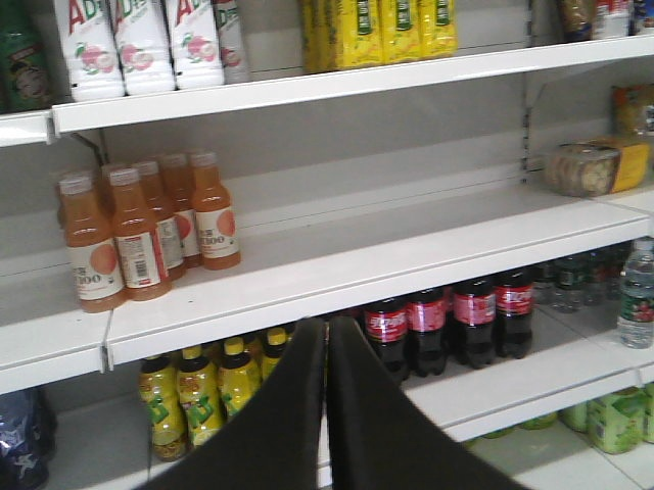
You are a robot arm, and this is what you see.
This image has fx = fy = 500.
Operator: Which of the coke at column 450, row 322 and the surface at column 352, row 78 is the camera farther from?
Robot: the coke at column 450, row 322
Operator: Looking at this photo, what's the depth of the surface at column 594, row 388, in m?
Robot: The camera is 0.931 metres from the surface at column 594, row 388.
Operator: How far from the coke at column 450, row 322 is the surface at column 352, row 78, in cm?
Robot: The distance is about 56.3 centimetres.
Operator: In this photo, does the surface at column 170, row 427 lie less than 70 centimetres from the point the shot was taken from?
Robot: no
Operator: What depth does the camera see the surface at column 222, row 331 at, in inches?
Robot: 27.0 inches, roughly.
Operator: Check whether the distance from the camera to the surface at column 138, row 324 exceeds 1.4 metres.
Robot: no
